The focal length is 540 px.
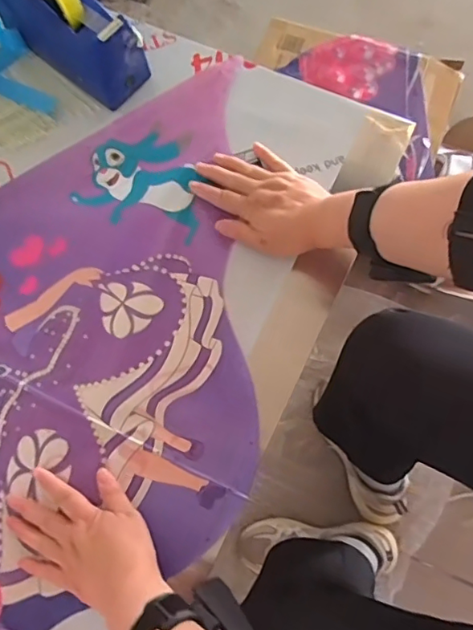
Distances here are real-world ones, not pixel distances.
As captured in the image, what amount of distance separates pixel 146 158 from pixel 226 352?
25.2 cm

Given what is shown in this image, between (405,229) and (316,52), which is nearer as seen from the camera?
(405,229)

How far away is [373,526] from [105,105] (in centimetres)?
75.5

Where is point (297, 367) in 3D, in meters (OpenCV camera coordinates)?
(0.074, 0.064, 0.656)

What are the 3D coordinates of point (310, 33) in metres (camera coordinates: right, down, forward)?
(0.143, -0.550, 1.064)

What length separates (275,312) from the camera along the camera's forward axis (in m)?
0.641

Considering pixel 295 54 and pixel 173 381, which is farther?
pixel 295 54

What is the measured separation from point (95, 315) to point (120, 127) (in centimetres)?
23.5

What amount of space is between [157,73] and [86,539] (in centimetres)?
53.5

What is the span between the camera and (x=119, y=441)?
1.754 feet

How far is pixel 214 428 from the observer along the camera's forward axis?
1.770ft

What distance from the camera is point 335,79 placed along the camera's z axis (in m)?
1.037

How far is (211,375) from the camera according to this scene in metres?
0.556

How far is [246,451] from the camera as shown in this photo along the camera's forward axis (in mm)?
532

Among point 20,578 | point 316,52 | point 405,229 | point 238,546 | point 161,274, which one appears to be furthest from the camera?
point 316,52

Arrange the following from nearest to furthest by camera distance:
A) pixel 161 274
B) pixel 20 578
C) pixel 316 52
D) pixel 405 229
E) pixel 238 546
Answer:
pixel 405 229, pixel 20 578, pixel 161 274, pixel 238 546, pixel 316 52

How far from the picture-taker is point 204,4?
1237mm

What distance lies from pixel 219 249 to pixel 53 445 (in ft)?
0.895

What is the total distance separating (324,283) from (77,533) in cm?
37.8

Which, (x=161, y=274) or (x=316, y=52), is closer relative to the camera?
(x=161, y=274)

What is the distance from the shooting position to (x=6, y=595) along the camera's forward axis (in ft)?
1.614

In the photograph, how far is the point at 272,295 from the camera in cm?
63.4

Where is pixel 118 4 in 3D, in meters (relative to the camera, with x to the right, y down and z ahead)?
(-0.269, -0.706, 1.215)
